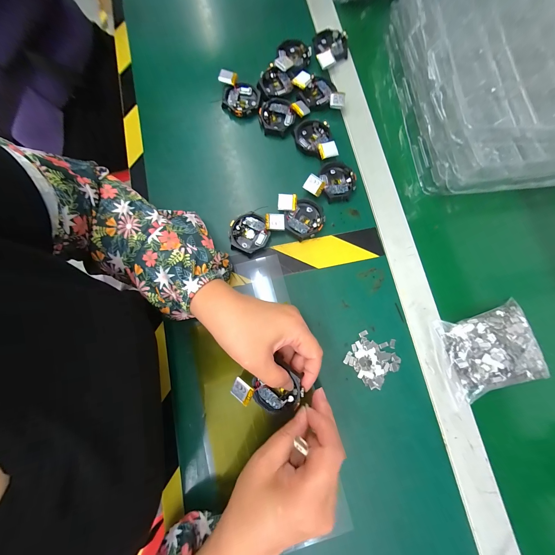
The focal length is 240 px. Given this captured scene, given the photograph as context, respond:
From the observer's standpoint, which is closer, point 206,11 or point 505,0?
point 505,0

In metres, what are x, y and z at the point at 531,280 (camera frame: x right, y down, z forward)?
(0.543, 0.006, 0.515)

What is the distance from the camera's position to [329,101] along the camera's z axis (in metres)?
0.343

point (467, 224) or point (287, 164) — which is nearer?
point (287, 164)

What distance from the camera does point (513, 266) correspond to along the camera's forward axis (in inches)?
20.75

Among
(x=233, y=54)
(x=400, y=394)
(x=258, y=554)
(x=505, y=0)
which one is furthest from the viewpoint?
(x=233, y=54)

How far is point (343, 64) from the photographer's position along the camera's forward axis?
0.373m

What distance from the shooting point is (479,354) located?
0.269 m

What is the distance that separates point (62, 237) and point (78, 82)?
44.8cm

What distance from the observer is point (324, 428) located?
18.6cm

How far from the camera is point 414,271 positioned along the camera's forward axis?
302mm

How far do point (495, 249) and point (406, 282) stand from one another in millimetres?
404

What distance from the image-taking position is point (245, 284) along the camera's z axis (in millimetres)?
297

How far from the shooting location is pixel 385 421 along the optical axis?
0.897ft

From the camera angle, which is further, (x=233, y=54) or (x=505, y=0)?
(x=233, y=54)

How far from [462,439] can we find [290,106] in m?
0.466

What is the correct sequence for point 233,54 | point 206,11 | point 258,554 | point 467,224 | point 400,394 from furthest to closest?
point 233,54, point 467,224, point 206,11, point 400,394, point 258,554

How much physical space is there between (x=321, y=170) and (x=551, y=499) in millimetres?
606

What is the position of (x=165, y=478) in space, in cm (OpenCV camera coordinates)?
(-11.9, 21.4, 25.7)

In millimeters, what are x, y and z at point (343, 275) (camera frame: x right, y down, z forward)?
(82, -2, 301)

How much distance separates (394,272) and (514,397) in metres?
0.481

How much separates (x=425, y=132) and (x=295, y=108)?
0.180 meters

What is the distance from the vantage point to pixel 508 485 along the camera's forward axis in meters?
0.479
